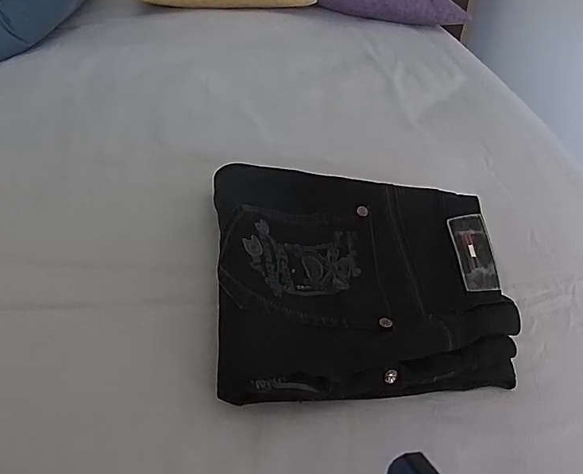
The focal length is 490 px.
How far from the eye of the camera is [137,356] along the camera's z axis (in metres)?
0.336

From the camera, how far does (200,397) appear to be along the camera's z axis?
1.048 feet

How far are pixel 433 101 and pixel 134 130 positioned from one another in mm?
476

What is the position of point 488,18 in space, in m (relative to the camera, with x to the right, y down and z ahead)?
(1.022, -1.097, 2.159)

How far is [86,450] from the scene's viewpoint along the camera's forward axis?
0.894ft

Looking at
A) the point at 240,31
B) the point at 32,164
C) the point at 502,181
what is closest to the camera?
the point at 32,164

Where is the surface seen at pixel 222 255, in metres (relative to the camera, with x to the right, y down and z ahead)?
(-0.057, 0.015, 0.403)

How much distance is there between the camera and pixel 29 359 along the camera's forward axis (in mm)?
318

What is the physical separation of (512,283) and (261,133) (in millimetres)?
343

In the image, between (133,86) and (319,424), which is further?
(133,86)

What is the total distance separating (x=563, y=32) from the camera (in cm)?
166.6

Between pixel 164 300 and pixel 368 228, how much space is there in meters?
0.194

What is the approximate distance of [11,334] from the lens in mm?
332

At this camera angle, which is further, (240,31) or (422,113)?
(240,31)

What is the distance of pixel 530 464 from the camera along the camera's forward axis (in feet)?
1.015

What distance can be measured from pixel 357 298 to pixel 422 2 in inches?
40.18

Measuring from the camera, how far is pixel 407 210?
0.477 metres

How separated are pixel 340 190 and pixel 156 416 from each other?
0.930 feet

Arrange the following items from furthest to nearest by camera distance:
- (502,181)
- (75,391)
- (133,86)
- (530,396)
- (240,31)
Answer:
(240,31) > (133,86) > (502,181) > (530,396) > (75,391)

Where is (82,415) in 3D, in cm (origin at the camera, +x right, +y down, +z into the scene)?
(-13.7, 11.8, 29.1)

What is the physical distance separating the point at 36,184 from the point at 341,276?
341 mm

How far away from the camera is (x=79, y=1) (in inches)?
35.86

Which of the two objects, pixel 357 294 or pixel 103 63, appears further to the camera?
pixel 103 63
